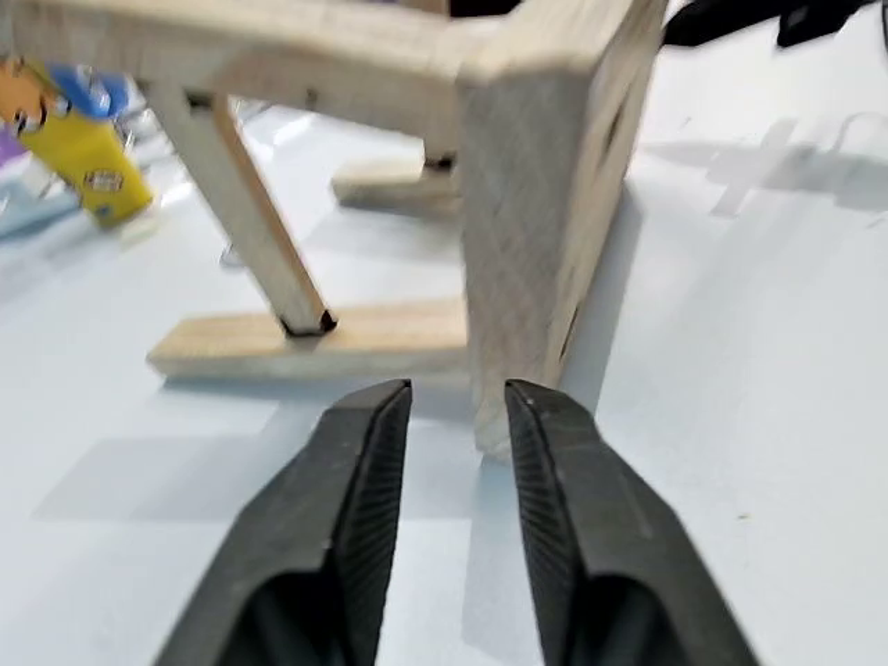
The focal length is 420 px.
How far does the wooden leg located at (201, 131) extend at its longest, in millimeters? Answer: 111 millimeters.
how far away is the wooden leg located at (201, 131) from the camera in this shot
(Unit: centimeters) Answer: 14.5 centimeters from the camera.
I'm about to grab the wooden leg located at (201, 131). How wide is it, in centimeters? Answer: About 2.4 centimeters.
